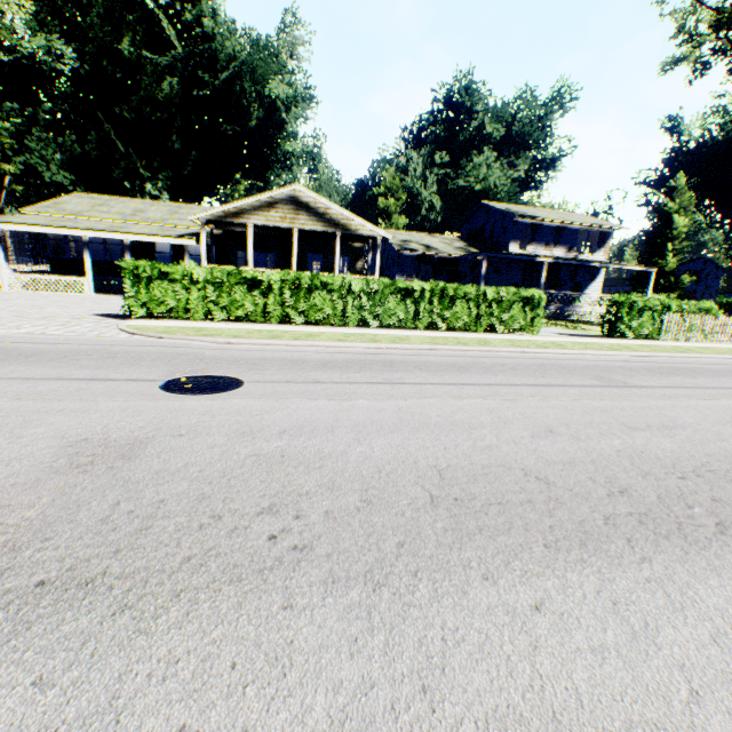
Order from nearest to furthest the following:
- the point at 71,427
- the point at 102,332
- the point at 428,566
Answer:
the point at 428,566
the point at 71,427
the point at 102,332

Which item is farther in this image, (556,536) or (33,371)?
(33,371)

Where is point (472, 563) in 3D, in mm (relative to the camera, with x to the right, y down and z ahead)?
(638, 1177, 2184)

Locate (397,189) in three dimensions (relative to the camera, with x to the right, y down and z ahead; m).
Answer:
(3.77, -21.15, 43.81)

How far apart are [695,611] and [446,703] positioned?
5.00 feet

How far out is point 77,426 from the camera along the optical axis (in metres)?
3.71

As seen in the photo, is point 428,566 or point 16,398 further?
point 16,398

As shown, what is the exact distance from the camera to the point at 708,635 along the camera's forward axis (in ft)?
5.92

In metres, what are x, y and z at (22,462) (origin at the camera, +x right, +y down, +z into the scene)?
(-2.79, 0.78, 2.97)

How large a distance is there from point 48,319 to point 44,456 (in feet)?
32.6

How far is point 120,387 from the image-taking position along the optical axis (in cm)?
502

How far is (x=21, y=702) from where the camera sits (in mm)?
1344

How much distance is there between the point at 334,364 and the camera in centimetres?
738

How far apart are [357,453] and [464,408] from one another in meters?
2.15

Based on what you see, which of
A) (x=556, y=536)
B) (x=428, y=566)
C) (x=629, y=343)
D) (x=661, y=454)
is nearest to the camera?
(x=428, y=566)

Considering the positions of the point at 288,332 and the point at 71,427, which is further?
the point at 288,332

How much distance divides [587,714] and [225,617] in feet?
5.14

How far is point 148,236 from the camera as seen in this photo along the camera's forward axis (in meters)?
19.7

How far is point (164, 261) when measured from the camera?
3341cm

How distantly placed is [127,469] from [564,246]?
3781 centimetres

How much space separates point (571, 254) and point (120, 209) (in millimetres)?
36167

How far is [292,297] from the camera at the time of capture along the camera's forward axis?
12.2 metres

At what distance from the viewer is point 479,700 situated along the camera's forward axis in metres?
1.45
